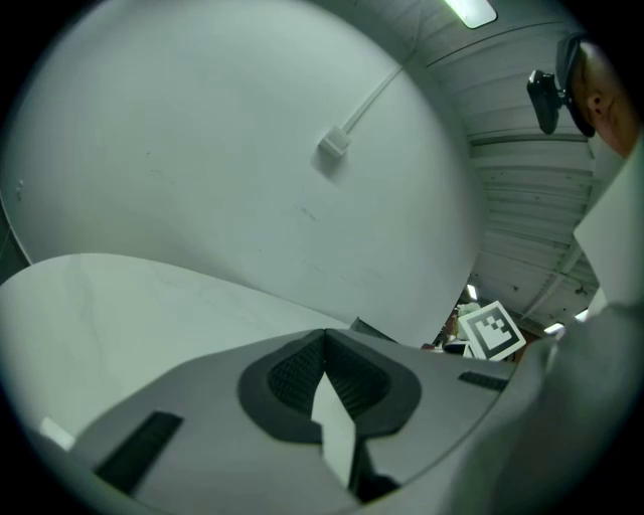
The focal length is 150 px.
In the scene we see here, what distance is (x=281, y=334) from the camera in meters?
0.352

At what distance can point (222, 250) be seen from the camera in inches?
17.01

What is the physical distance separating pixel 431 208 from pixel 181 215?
114.4cm

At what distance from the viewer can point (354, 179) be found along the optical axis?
54.0cm

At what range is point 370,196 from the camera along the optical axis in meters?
0.585

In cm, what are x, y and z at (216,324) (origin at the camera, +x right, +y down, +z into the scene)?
(-20.8, 13.6, 25.3)

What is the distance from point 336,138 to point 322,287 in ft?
1.805

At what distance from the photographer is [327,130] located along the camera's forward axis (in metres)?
0.452

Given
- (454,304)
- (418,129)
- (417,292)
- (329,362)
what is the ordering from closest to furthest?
(329,362) → (418,129) → (417,292) → (454,304)

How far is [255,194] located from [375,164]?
0.489 meters

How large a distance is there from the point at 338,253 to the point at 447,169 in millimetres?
961

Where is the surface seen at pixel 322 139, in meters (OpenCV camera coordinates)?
(0.003, -0.385, 0.426)

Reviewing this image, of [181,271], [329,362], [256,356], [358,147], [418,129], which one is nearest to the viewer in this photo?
[256,356]

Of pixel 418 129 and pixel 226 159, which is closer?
pixel 226 159

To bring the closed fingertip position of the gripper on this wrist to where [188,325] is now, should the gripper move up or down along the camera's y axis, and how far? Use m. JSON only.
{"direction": "down", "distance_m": 0.069}

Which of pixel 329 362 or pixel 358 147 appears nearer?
pixel 329 362

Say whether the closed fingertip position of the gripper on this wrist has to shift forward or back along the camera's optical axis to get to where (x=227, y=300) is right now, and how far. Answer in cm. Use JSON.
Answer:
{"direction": "forward", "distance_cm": 23.6}

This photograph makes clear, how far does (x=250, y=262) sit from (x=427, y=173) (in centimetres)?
97.3

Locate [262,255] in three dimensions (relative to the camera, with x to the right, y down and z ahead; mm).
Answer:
(-197, -1, 485)

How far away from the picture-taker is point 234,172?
15.32 inches

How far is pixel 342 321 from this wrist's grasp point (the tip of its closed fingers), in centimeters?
64.5

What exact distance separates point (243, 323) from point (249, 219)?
0.303 meters

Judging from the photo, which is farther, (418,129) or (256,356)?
(418,129)

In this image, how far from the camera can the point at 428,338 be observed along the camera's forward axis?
121.6 cm

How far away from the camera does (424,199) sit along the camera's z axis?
71.2 centimetres

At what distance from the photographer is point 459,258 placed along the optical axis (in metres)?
1.062

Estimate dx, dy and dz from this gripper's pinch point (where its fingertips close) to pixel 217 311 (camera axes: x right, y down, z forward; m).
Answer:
(-0.237, 0.068, 0.177)
